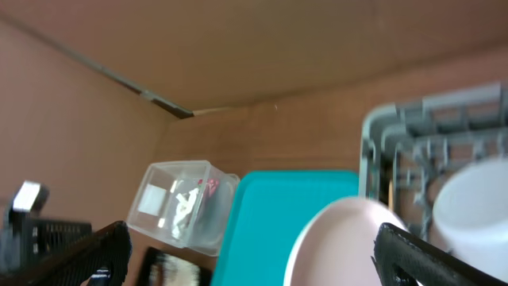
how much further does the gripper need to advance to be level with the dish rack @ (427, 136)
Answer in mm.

251 millimeters

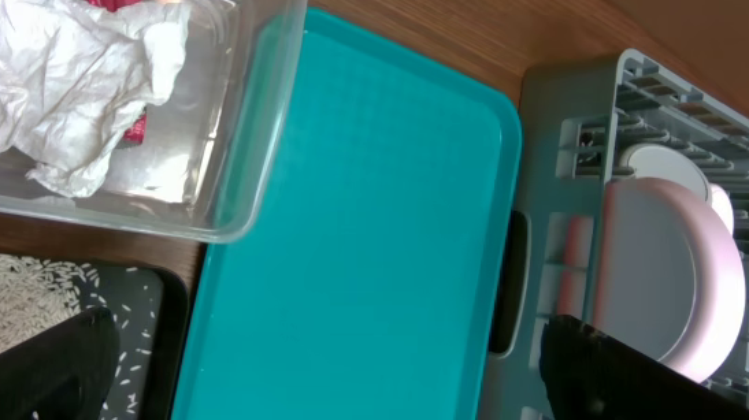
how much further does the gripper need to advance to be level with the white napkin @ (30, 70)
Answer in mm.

172 millimeters

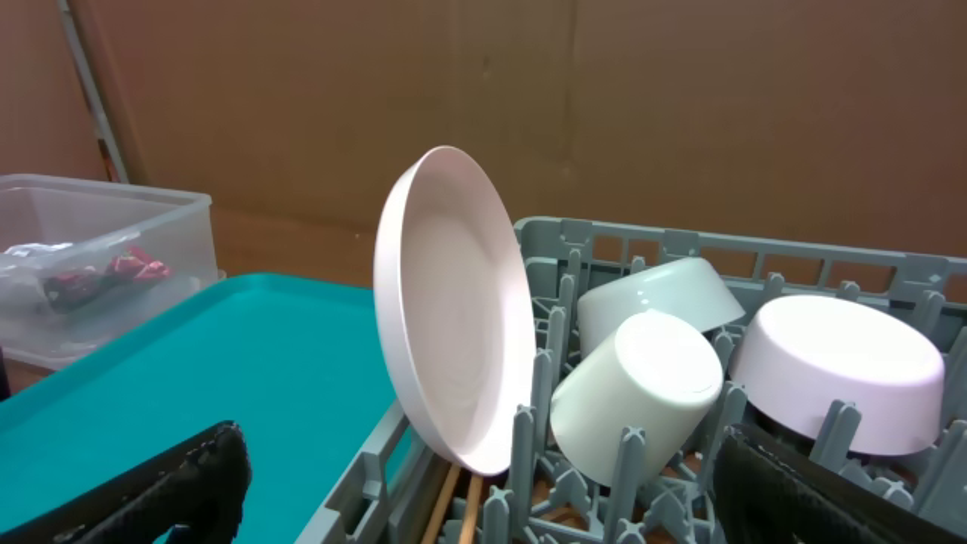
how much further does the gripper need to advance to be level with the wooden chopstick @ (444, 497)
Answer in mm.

120 millimeters

